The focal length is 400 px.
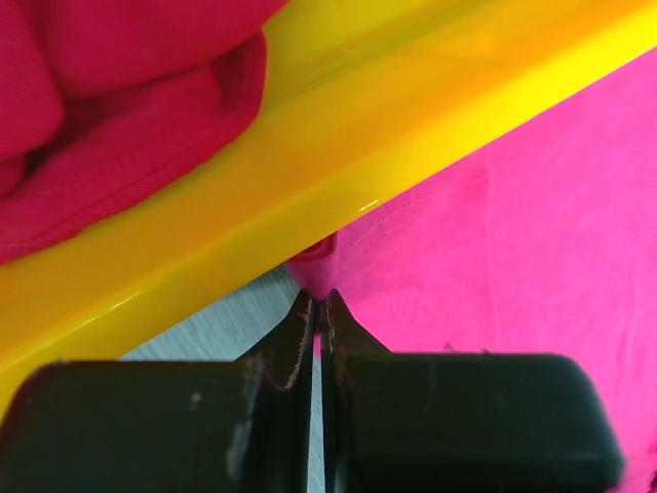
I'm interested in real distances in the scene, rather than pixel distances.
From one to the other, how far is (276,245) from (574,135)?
201 millimetres

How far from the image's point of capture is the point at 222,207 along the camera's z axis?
0.08 m

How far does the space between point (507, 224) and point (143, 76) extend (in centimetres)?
18.6

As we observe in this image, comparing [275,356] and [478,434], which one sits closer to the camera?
[478,434]

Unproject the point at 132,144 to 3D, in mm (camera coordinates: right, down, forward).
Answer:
(-44, -23, 89)

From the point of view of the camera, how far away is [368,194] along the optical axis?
0.268ft

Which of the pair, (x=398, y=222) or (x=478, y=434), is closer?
(x=478, y=434)

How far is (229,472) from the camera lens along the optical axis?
2.9 centimetres

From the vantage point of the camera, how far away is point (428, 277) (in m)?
0.20

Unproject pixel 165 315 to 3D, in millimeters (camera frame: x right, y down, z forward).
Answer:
(-30, 12, 72)

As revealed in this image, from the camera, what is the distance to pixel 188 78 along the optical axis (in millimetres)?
93

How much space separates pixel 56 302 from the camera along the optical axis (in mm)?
71

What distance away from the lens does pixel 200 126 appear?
0.317 feet

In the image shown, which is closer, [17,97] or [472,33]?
[17,97]

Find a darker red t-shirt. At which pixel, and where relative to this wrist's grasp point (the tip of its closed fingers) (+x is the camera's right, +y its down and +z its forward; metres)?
(114, 114), offset (-0.044, -0.048, -0.062)

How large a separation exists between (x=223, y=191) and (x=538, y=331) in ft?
0.79

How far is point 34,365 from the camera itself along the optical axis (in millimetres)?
66

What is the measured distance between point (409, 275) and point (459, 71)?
0.374ft
